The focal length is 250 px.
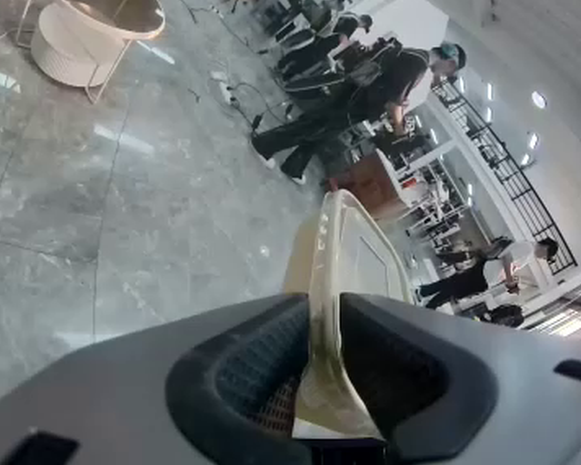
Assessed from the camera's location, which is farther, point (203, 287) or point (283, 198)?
point (283, 198)

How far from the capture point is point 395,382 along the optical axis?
0.081 metres

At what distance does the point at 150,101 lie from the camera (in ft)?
4.349

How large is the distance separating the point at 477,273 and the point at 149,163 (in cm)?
303.4

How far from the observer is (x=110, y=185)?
1009mm

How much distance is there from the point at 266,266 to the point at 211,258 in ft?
1.416

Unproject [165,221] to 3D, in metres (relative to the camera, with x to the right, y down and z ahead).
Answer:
(-0.620, -0.039, 1.199)

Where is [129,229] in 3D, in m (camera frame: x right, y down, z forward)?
(-0.712, 0.011, 1.036)

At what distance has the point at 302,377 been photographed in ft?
0.378

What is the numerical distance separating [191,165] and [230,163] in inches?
13.92

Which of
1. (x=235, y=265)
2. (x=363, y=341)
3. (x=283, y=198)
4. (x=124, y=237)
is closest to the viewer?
(x=363, y=341)

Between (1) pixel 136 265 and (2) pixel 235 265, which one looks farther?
(2) pixel 235 265

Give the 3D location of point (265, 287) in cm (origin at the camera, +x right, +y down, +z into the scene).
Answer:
(-16.0, 35.0, 159.4)

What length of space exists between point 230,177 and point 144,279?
92.6 cm

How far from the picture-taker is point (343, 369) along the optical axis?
0.109 metres

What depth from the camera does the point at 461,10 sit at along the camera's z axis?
6.948 feet

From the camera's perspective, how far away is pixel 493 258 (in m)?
2.141

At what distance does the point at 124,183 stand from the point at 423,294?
122.52 inches

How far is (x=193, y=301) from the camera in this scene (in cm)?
118.1

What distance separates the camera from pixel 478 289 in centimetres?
227.8

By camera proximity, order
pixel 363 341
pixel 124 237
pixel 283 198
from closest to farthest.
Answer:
1. pixel 363 341
2. pixel 124 237
3. pixel 283 198

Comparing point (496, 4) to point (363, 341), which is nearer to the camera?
point (363, 341)

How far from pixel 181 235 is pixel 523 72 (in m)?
3.722
